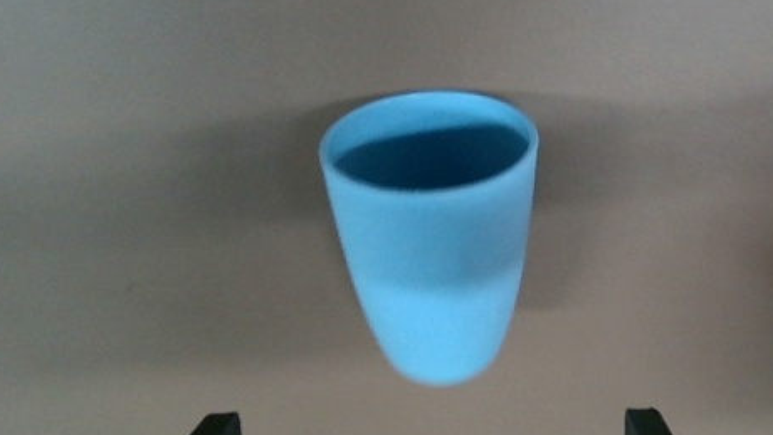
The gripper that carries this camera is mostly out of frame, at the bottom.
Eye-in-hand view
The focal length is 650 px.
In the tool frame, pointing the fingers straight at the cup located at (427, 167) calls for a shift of 1.0 centimeters to the left and 5.4 centimeters up.
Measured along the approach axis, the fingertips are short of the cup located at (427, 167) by 12.2 centimeters.
